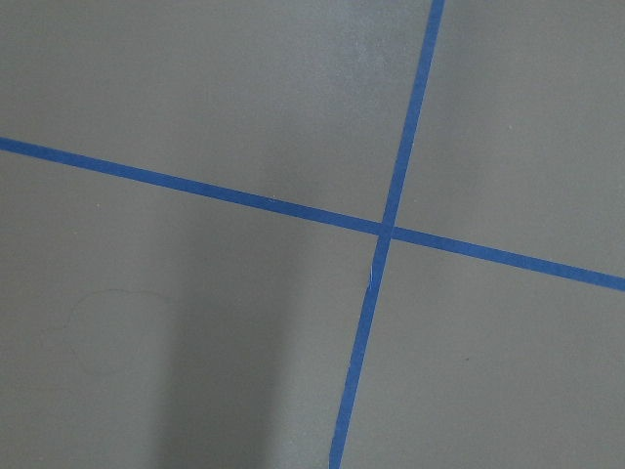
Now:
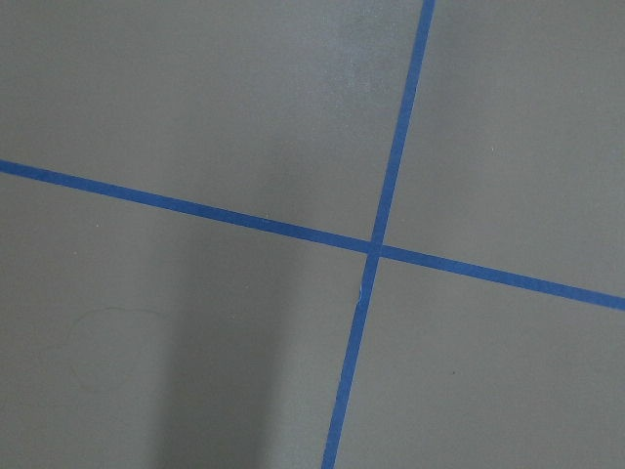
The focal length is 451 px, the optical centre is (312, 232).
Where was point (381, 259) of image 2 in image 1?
[392, 241]
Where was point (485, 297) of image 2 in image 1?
[501, 281]
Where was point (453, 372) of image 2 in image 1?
[466, 359]
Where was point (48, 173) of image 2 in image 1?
[47, 150]
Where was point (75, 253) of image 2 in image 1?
[76, 233]
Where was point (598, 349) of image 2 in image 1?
[617, 336]
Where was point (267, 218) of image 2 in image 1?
[274, 198]
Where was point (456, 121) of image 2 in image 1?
[472, 97]
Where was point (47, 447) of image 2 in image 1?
[48, 431]
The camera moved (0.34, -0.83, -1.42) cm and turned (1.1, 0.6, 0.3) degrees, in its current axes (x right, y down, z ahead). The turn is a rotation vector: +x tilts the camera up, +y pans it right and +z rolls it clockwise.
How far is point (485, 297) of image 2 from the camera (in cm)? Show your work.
In image 1: (501, 281)
Lens distortion: small
Corrected for the turn = (501, 281) rotated by (-1.1, -0.6, -0.3) degrees = (496, 289)
Parallax in x = 496 - 485 = 11 px
Pixels from centre = 496 - 312 = 184 px
Depth = (focal length · move right - pixels from centre · move ahead) / parallax = (451 · 0.34 - 184 · (-1.42)) / 11 = (153.34 - (-261.28)) / 11 = 414.62 / 11 = 37.7 cm
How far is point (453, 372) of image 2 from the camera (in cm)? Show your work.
In image 1: (466, 359)
Lens distortion: small
Corrected for the turn = (466, 359) rotated by (-1.1, -0.6, -0.3) degrees = (462, 367)
Parallax in x = 462 - 453 = 9 px, too small to triangulate
Estimated depth ≈ 37.1 cm
